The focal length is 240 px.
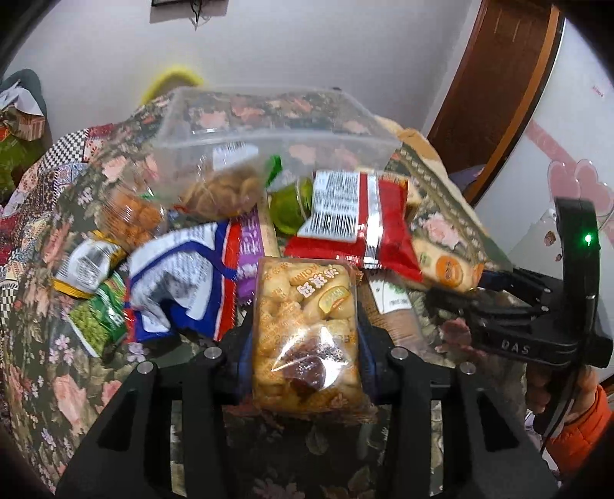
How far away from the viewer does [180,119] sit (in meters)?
0.224

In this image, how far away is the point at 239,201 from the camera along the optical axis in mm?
163

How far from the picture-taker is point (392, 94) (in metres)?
1.494

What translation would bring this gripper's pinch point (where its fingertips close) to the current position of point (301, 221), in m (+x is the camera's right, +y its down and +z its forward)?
(-0.005, -0.055, 0.052)

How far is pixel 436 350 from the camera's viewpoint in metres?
0.151

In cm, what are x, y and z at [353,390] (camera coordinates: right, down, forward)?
(1.7, 5.5, 7.8)

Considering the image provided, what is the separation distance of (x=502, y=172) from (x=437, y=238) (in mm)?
1148

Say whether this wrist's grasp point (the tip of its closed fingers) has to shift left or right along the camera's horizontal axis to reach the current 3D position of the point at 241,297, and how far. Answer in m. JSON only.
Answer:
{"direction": "left", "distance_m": 0.044}

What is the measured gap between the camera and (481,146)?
4.499 feet

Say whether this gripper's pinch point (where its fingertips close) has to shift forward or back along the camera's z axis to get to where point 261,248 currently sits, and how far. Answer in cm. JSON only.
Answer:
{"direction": "forward", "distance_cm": 3.4}

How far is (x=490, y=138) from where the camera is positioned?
1.273 meters

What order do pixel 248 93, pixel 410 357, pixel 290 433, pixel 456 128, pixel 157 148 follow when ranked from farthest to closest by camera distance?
pixel 456 128, pixel 248 93, pixel 157 148, pixel 290 433, pixel 410 357

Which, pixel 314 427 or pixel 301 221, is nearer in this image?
pixel 314 427

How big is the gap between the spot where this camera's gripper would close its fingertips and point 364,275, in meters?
0.049

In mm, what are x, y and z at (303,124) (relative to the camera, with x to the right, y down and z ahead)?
(-7, -196, 341)

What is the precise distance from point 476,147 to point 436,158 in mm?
1619

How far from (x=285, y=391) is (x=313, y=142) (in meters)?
0.197

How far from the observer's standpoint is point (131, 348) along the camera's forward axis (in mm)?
124

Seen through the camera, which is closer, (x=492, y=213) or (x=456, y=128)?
(x=492, y=213)

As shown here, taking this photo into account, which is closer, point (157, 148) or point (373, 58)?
point (157, 148)

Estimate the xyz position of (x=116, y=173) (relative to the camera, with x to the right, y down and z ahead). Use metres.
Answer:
(-0.241, -0.094, 0.214)

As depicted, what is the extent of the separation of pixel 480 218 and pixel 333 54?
4.342 feet

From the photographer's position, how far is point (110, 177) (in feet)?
0.685

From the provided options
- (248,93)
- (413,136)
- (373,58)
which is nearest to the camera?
(248,93)

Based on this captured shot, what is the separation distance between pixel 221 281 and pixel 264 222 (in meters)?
0.064

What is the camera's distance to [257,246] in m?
0.165

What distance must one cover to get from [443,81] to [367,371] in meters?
2.394
